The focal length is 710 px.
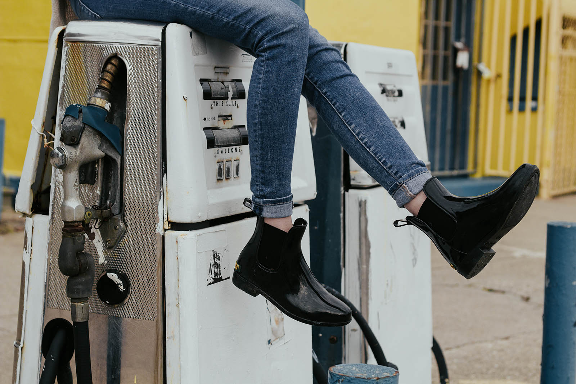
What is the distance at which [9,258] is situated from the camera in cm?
508

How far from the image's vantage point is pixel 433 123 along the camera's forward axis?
8359mm

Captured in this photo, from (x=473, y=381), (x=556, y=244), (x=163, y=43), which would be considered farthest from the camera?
(x=473, y=381)

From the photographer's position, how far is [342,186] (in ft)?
8.79

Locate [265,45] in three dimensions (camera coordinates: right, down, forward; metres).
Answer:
(-0.06, -0.37, 1.78)

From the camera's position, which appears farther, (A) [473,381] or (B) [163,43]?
(A) [473,381]

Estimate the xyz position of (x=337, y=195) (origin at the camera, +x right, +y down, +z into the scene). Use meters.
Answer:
(0.19, 0.01, 2.68)

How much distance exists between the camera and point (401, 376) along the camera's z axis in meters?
2.81

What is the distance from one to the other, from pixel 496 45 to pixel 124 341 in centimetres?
755

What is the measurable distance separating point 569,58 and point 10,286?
708cm

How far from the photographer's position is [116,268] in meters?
1.85

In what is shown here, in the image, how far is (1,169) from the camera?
19.9 ft

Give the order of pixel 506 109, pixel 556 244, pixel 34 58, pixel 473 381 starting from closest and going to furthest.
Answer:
pixel 556 244 → pixel 473 381 → pixel 34 58 → pixel 506 109

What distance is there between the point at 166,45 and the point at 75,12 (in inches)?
18.8

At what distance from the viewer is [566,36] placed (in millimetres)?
8633

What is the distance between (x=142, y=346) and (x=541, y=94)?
7.61m

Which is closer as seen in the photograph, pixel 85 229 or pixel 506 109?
pixel 85 229

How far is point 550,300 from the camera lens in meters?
2.64

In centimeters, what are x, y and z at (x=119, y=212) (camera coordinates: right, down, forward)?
(-44, 5, 184)

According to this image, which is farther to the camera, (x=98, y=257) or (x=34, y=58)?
(x=34, y=58)

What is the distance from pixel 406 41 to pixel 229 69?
550cm

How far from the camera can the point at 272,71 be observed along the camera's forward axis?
5.86 feet

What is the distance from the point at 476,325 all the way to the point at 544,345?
148cm
